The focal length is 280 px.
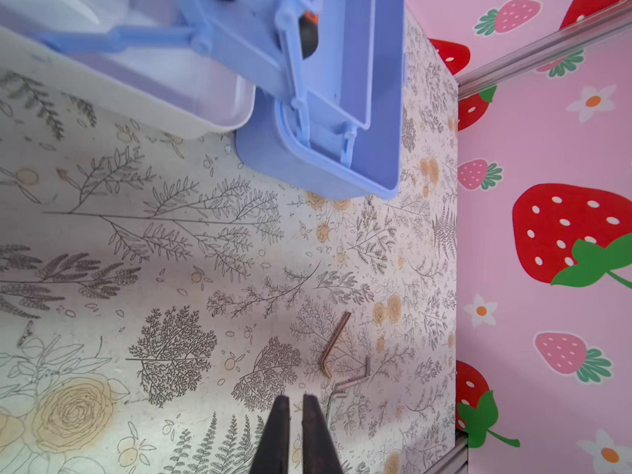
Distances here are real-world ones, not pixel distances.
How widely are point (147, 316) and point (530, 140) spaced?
72.9 cm

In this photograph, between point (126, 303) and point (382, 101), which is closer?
point (126, 303)

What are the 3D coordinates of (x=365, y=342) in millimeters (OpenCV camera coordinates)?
(61, 125, 345)

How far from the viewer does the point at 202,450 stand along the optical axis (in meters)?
0.194

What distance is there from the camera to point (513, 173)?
61.0 cm

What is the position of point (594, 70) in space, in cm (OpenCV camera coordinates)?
(50.5, -28.3, 55.7)

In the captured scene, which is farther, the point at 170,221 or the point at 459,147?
the point at 459,147

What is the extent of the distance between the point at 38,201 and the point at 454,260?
2.050 ft

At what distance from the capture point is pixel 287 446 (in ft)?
0.231

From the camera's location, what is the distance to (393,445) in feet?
1.239

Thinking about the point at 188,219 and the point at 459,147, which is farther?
the point at 459,147

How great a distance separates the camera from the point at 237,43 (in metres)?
0.130

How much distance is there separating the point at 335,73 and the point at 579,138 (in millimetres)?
579

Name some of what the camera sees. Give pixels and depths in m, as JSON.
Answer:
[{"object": "tool kit", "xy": [379, 101], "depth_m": 0.303}, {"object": "floral mat", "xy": [127, 249], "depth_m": 0.171}]

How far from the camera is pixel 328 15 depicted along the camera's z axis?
209mm

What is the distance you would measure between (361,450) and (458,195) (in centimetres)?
55.6

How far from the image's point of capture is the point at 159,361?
0.179m

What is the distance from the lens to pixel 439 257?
20.73 inches
